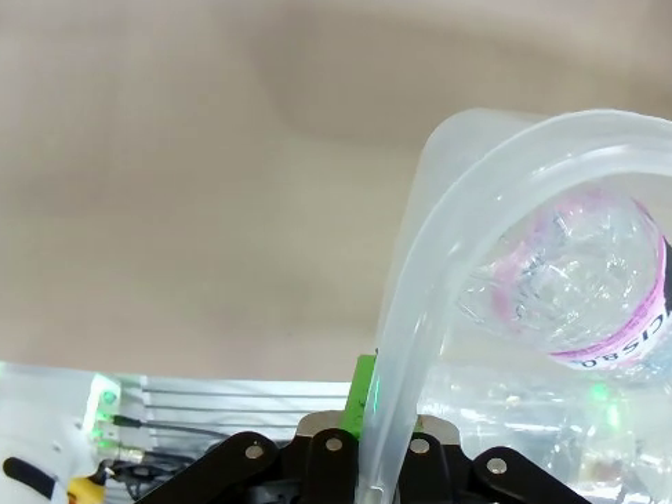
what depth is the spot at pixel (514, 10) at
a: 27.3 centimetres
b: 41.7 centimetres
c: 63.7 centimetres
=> a
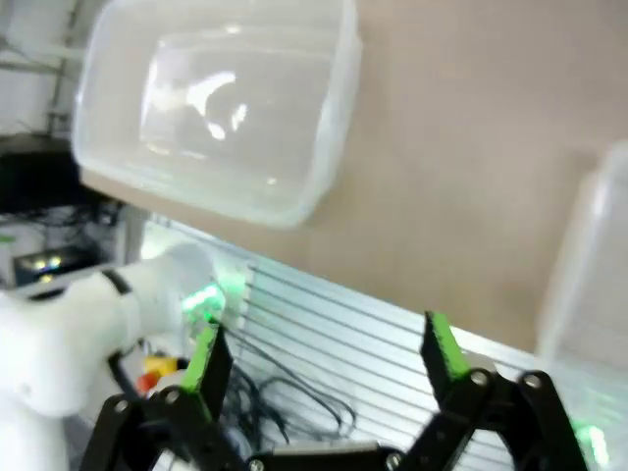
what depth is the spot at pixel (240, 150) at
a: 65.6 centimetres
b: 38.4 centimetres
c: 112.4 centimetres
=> b
